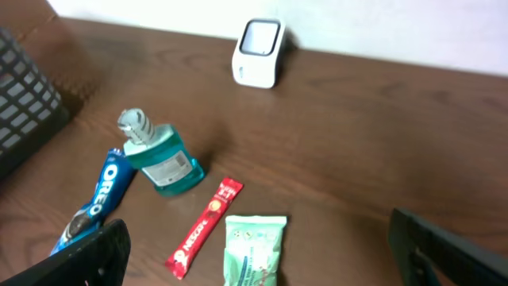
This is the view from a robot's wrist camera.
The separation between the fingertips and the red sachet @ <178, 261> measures 31 centimeters.
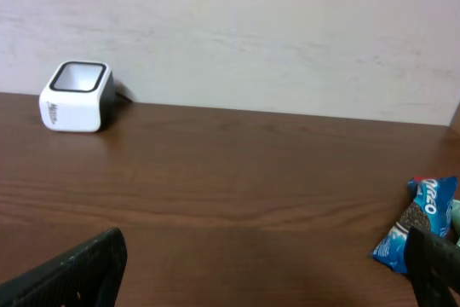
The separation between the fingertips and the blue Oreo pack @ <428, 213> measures 30 centimeters.
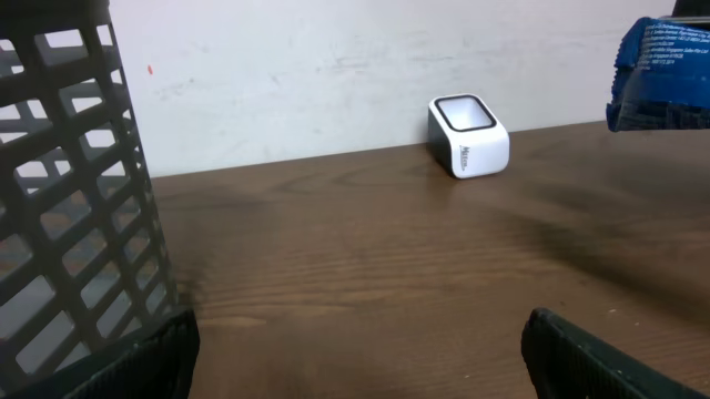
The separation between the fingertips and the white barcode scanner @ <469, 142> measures 44 centimeters.
